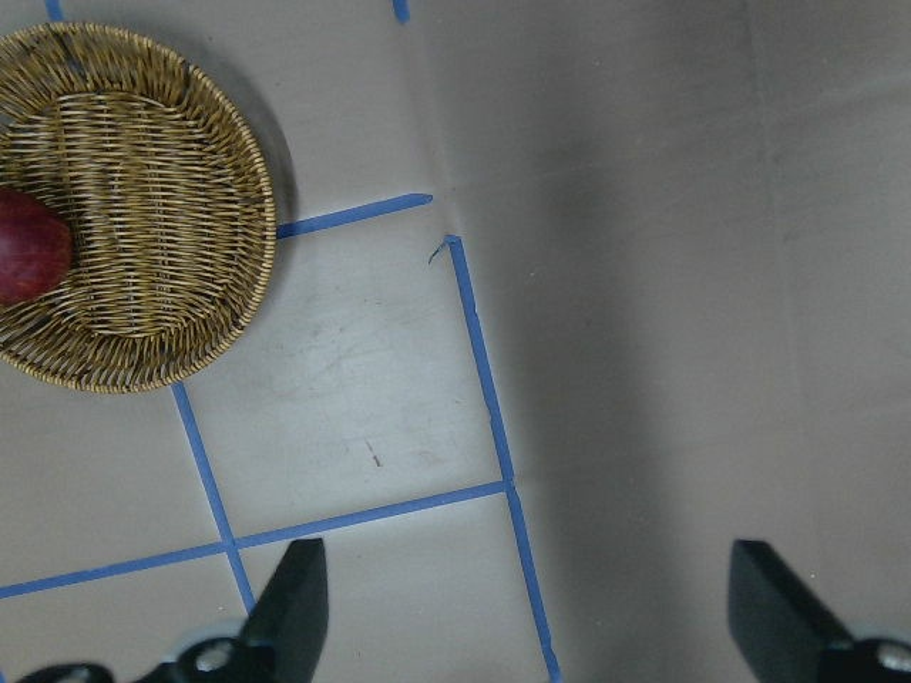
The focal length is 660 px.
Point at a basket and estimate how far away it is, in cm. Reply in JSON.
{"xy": [158, 187], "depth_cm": 47.6}
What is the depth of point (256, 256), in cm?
46.6
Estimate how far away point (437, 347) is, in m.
0.51
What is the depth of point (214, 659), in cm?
10.1
